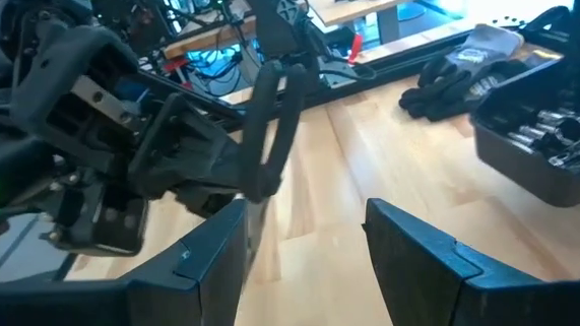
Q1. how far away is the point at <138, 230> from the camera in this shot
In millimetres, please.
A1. About 210 millimetres.

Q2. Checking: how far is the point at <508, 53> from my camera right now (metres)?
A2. About 0.481 metres.

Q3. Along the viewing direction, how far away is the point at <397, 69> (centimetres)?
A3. About 55.3 centimetres.

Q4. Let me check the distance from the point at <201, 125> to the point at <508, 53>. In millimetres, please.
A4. About 489 millimetres.

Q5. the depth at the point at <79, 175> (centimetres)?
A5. About 19.3 centimetres.

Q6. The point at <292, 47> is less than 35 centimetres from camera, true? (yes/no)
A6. No.

